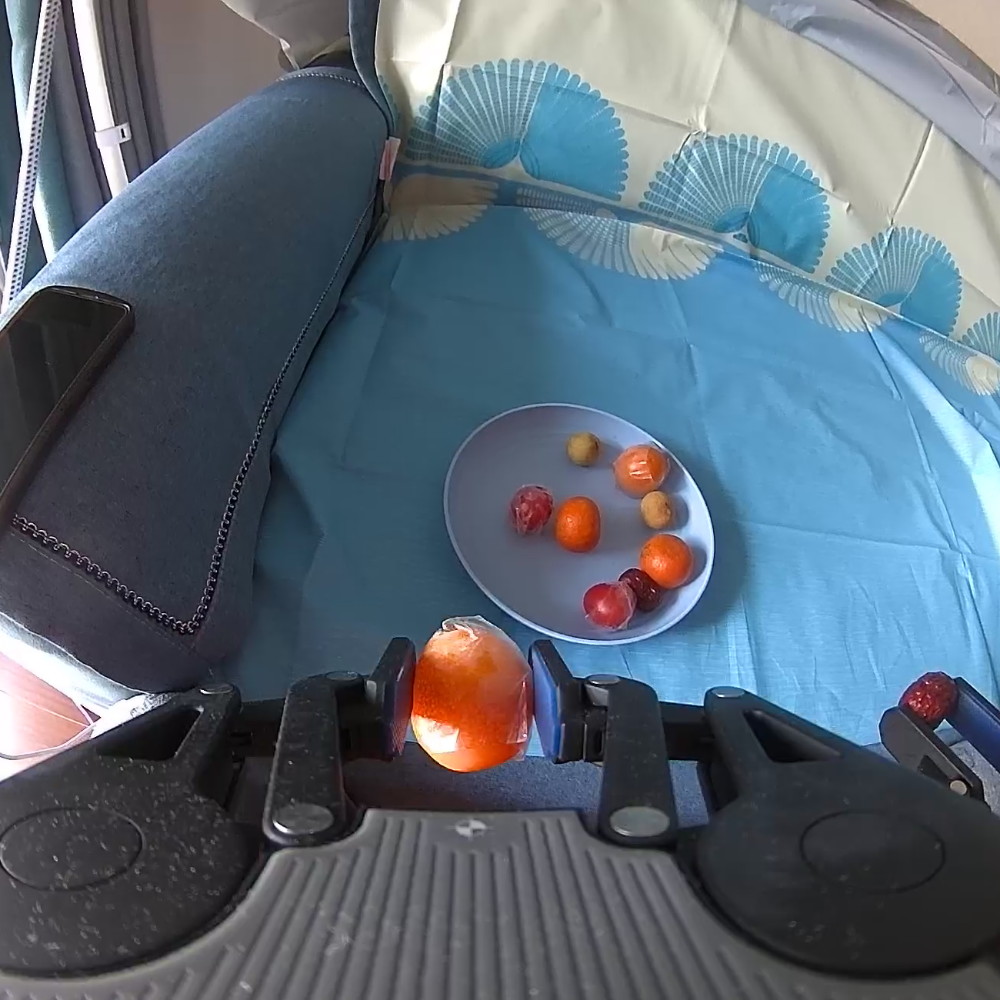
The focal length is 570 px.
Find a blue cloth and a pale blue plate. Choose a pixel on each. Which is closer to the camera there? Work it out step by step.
Blue cloth: at (882, 543), depth ≈ 44.3 cm
Pale blue plate: at (540, 581), depth ≈ 37.6 cm
Comparison: 37.6 < 44.3
Closer: pale blue plate
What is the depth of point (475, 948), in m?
0.042
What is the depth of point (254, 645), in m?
0.329
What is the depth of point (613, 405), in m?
0.491
